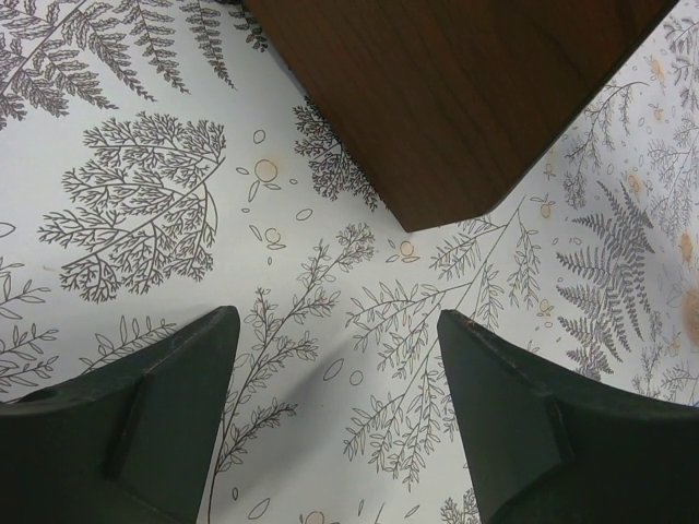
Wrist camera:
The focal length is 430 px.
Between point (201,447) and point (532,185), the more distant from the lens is point (532,185).
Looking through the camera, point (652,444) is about 4.8 cm away.
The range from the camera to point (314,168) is 17.8 cm.
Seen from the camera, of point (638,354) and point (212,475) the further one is point (638,354).
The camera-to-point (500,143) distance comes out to 13.4 cm.
